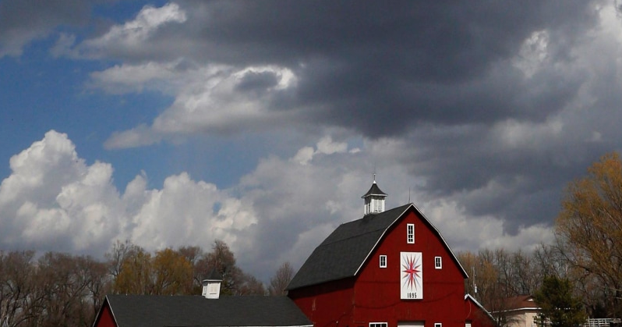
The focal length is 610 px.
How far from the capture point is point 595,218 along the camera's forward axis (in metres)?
37.1

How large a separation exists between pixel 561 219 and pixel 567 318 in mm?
17125

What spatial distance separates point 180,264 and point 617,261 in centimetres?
5736

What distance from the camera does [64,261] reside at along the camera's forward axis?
7900 cm

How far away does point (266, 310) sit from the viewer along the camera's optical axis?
45871 mm

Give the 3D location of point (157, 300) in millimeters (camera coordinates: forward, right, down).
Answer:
(43943, -10694, 9609)

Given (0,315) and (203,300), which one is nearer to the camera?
(203,300)

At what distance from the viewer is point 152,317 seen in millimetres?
40611

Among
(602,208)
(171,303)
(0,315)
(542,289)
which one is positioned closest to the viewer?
(602,208)

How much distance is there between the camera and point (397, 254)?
143ft

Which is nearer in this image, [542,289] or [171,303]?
[171,303]

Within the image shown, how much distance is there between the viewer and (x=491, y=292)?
73.6m

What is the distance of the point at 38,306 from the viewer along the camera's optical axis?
2793 inches

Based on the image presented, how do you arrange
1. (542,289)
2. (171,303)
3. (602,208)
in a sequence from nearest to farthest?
1. (602,208)
2. (171,303)
3. (542,289)

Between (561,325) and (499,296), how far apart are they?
15.9 m

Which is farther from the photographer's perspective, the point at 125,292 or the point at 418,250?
the point at 125,292

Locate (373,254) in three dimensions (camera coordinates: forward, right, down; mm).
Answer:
(42714, 4448, 6417)

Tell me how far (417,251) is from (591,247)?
12100mm

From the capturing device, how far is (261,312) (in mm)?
45079

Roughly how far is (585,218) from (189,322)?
2660 centimetres

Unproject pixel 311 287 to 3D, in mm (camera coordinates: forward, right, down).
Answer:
(47411, 91, 9580)

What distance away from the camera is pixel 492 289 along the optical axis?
75.7 m

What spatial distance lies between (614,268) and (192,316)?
27493mm
